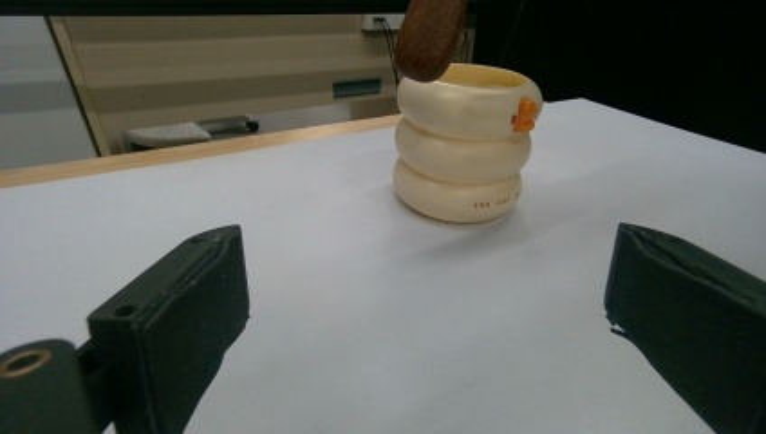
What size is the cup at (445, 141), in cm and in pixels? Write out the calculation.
Physical size ≈ 9.4 cm
Opposite edges: (396, 138), (529, 148)
Size in pixels = sqrt((529 - 396)^2 + (148 - 138)^2) = 133 px
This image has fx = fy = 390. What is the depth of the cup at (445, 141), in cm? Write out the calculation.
Depth = focal length * physical size / size in pixels = 390 * 9.4 / 133 = 27.6 cm
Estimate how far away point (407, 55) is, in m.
0.187
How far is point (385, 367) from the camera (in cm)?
18.5
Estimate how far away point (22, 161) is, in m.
1.089
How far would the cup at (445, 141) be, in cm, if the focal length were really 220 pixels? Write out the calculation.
Depth = focal length * physical size / size in pixels = 220 * 9.4 / 133 = 15.5 cm
